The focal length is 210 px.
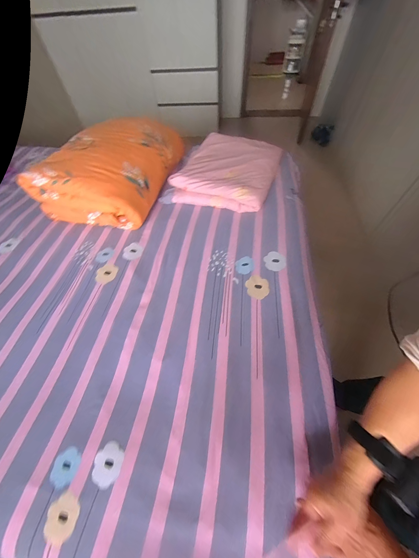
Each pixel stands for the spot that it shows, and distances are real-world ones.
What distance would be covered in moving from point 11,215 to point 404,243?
2.088 metres

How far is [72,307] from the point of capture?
82.5cm

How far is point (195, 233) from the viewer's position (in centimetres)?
87.7

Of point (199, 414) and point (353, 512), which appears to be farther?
point (199, 414)

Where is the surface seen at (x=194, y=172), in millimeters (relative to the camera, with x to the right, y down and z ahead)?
(-69, -494, 957)

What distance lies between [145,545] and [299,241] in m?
0.966

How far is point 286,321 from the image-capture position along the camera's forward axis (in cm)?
64.2

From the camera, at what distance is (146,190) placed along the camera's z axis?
2.962 ft

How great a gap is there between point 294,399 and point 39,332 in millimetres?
931

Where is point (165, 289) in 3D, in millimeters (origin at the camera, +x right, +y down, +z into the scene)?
(-154, 37, 722)

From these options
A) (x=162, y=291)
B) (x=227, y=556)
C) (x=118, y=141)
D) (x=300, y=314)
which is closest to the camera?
(x=227, y=556)

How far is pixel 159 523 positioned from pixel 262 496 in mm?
214

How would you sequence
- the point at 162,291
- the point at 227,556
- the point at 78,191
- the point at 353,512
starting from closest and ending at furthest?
the point at 353,512, the point at 227,556, the point at 162,291, the point at 78,191

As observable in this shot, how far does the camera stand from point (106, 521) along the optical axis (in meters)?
0.426

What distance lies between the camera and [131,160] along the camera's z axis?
0.879 m

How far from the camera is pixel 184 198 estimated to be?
3.147ft

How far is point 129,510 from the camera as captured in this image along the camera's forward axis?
1.386ft

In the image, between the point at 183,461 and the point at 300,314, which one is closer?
the point at 183,461

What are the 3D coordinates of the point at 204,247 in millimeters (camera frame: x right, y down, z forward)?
(-18, -127, 830)

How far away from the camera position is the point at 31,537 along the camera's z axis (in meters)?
0.424

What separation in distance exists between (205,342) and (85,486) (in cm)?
40.4

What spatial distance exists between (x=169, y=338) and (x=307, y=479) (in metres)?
0.444

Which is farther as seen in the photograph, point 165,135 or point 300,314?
point 165,135
